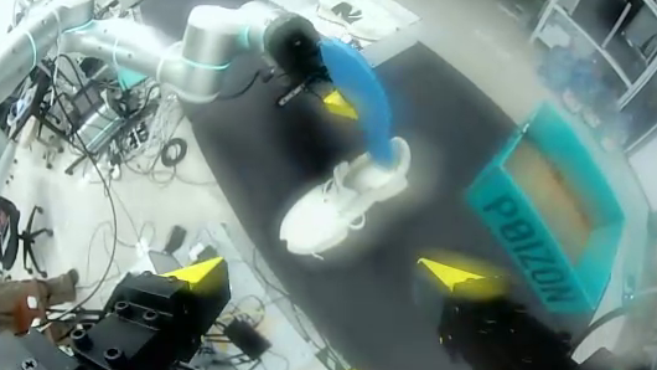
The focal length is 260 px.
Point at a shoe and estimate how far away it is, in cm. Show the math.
Location: (331, 211)
Opposite edges: (289, 250), (407, 146)
Span in the image = √((407 − 289)² + (250 − 146)²) = 157 px
Actual span ≈ 27.5 cm
Depth = focal length × actual span ÷ span in the image = 260 × 27.5 ÷ 157 = 45.5 cm
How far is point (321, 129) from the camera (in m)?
0.59
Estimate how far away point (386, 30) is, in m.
0.66
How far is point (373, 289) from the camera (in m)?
0.45
